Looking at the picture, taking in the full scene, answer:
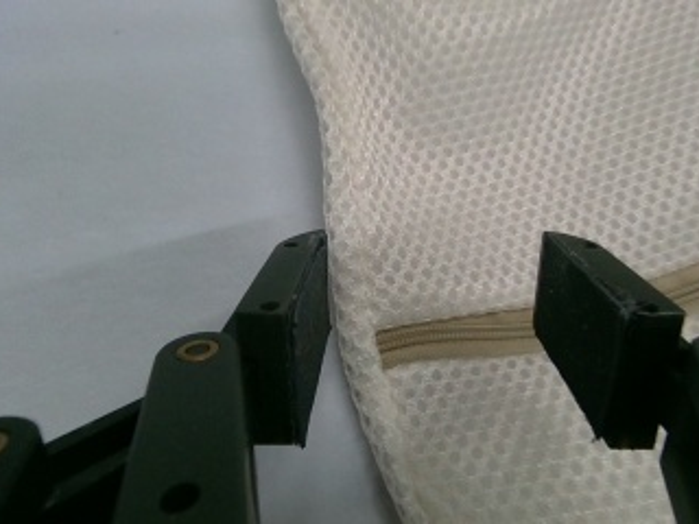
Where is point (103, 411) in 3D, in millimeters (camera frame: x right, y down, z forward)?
(-54, 33, 109)

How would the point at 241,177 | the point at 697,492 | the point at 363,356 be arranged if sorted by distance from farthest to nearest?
the point at 241,177 → the point at 363,356 → the point at 697,492

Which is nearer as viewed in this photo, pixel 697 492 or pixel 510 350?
pixel 697 492

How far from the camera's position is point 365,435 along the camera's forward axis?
0.101 m

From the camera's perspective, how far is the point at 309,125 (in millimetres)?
144

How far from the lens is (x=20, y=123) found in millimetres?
124

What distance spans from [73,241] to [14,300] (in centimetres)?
1.8

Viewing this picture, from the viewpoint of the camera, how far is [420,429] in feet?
0.337

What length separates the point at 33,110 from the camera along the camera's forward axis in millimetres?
126

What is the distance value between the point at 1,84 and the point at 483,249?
13.1 centimetres

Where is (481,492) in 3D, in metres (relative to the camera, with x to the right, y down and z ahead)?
(0.029, 0.050, 0.101)

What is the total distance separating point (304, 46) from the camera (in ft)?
0.435

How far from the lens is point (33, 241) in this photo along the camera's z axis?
11.7 cm

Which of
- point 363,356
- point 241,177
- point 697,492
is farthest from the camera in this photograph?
point 241,177

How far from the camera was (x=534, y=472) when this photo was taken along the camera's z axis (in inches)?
4.14

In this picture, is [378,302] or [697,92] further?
[697,92]

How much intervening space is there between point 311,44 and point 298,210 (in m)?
0.047

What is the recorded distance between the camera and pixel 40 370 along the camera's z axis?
0.358 feet

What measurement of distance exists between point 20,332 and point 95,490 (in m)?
0.064

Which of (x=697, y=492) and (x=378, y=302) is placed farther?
(x=378, y=302)

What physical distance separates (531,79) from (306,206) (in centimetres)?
8.7

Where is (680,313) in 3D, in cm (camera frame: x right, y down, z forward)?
(4.9, 0.8, 6.6)

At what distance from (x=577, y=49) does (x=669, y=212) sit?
66 mm
